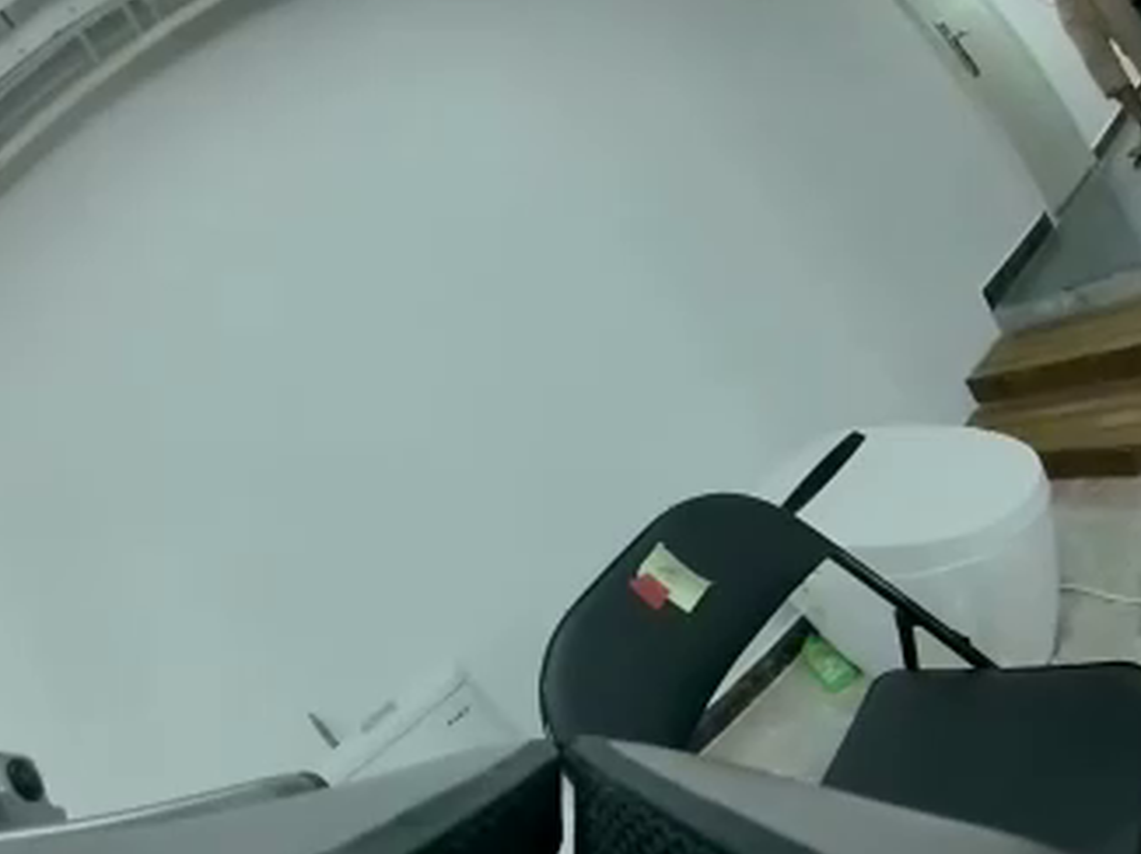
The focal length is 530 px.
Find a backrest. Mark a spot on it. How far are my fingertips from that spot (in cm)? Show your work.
Where the fingertips would meet: pixel (526, 730), depth ~ 10.7 cm
Backrest: pixel (631, 666), depth ~ 56.5 cm
Forward = object depth - fingertip depth = 56.5 - 10.7 = 45.8 cm
Right of the fingertips ~ 8.8 cm
Down from the fingertips ~ 15.2 cm
Straight-line distance = sqrt(forward**2 + right**2 + down**2) = sqrt(45.8**2 + 8.8**2 + 15.2**2) = 49.1 cm
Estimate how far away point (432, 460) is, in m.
1.262
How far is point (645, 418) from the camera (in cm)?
138.0
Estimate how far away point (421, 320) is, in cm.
127.0
